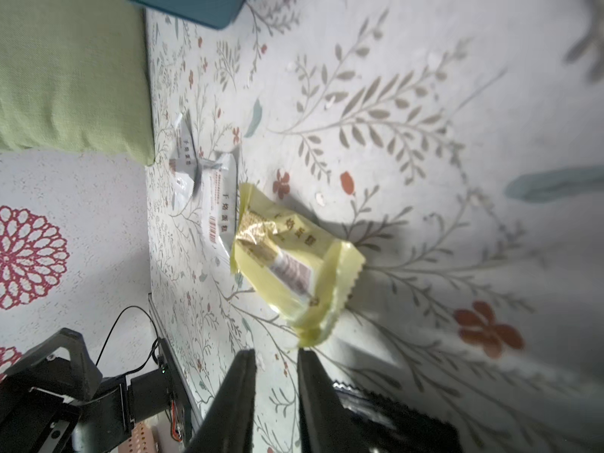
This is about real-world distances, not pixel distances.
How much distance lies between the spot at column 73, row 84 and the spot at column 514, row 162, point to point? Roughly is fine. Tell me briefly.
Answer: Around 54 centimetres, point to point.
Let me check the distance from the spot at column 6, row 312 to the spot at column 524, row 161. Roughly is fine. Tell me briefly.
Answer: Best guess: 84 centimetres.
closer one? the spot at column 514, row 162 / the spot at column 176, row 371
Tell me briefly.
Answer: I'd say the spot at column 514, row 162.
